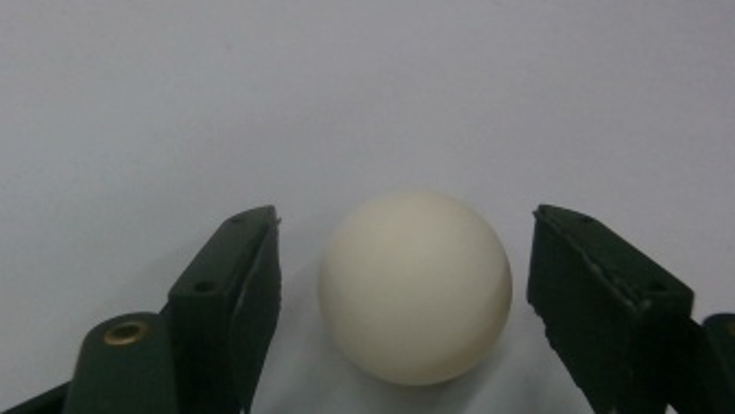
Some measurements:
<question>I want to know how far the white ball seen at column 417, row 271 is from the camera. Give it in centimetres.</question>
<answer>8.2</answer>
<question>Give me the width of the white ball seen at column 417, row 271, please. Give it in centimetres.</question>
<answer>3.7</answer>
